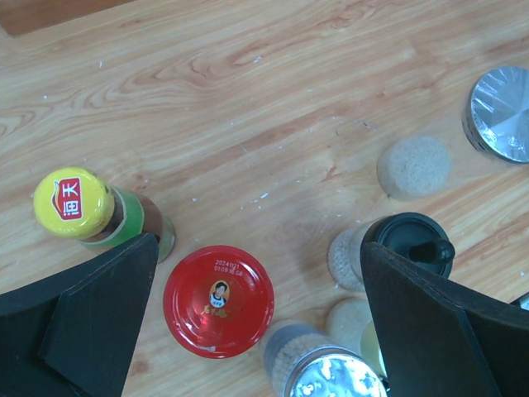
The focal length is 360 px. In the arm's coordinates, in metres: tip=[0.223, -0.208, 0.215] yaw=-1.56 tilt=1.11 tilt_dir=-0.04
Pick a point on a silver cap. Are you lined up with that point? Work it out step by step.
Silver cap: at (514, 120)
Going straight down, the gripper lands at: (246, 259)
Error right in the picture ≈ 0.172 m
Error up in the picture ≈ 0.093 m
Picture right, in the arm's axes = (cos(yaw), sin(yaw)) = (cos(-1.56), sin(-1.56)) = (0.011, -1.000)
Picture up, in the arm's axes = (-sin(yaw), cos(yaw)) = (1.000, 0.011)
Move = error right * picture right + error up * picture up = 0.172 * (0.011, -1.000) + 0.093 * (1.000, 0.011) = (0.095, -0.171) m
Goal = tip + move = (0.223, -0.208) + (0.095, -0.171) = (0.318, -0.379) m
Distance to move = sqrt(0.095^2 + (-0.171)^2) = 0.196 m
Lined up (within 0.02 m)? 0.196 >= 0.02, so no
